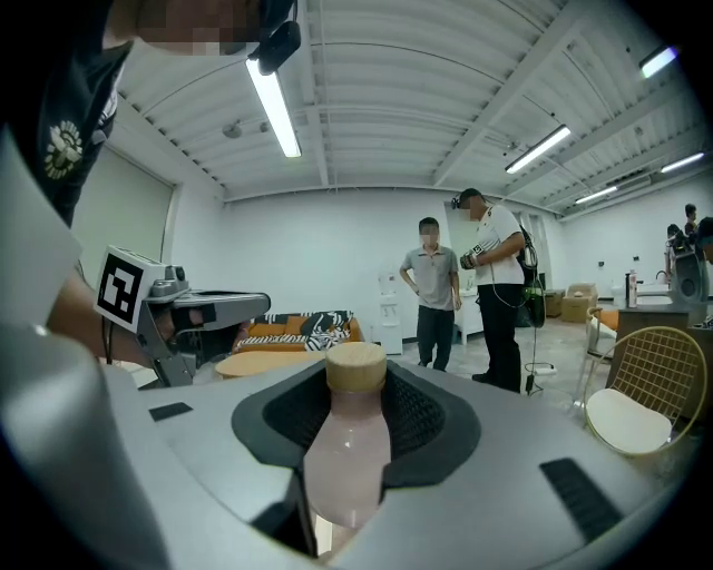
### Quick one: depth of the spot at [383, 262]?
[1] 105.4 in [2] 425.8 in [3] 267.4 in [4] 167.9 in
1

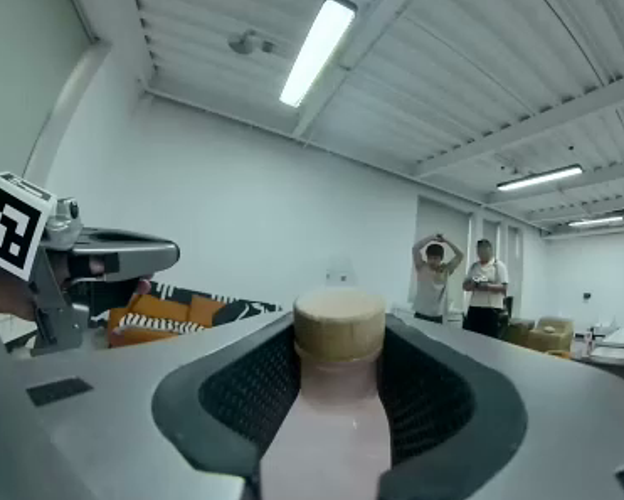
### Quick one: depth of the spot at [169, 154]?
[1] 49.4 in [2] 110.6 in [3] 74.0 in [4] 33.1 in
2

